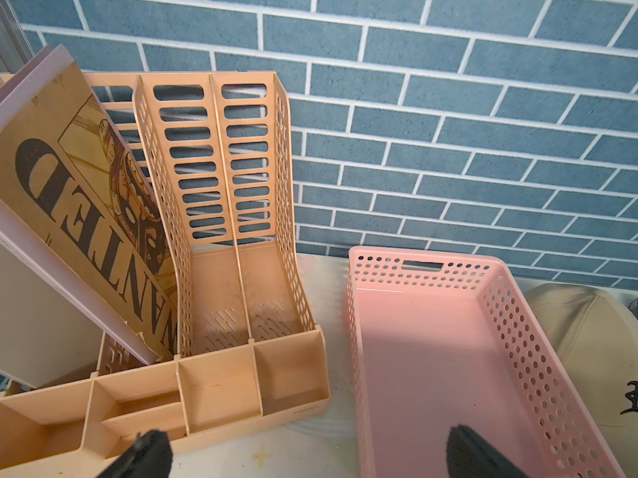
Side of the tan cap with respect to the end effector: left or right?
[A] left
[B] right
B
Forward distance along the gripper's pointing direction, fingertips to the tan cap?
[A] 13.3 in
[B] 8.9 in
B
